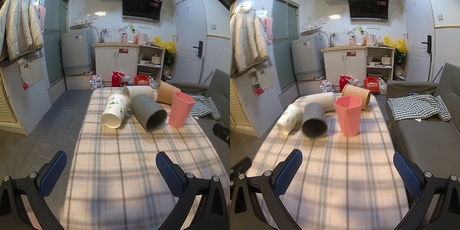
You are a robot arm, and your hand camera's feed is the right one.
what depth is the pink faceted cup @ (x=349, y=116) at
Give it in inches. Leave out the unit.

9.8

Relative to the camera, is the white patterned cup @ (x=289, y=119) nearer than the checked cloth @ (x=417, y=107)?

yes

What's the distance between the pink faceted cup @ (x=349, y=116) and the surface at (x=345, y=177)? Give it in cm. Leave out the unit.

13.3

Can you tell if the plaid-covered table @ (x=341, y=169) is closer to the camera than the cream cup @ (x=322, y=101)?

yes

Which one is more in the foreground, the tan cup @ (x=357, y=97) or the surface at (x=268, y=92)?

tan cup @ (x=357, y=97)

